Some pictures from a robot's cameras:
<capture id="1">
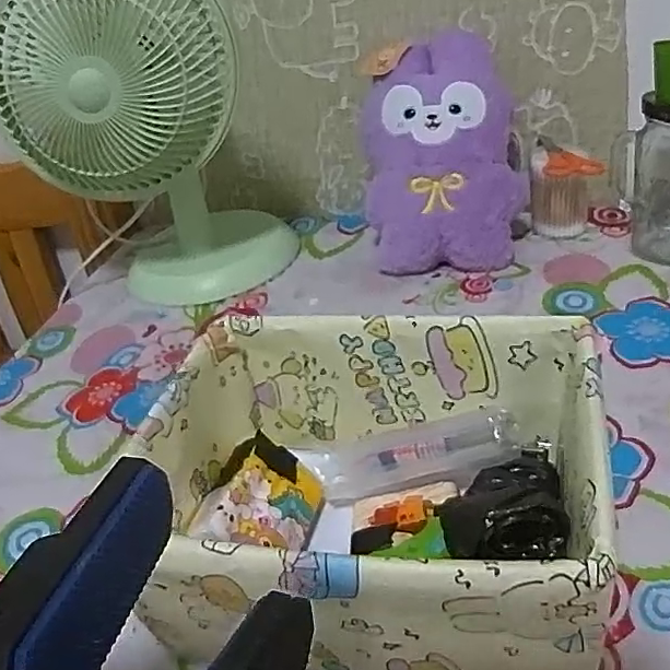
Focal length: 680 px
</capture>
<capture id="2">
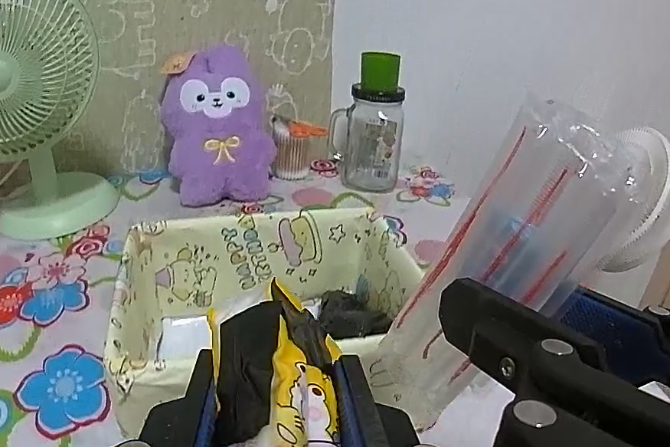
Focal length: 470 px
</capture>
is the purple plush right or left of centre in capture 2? left
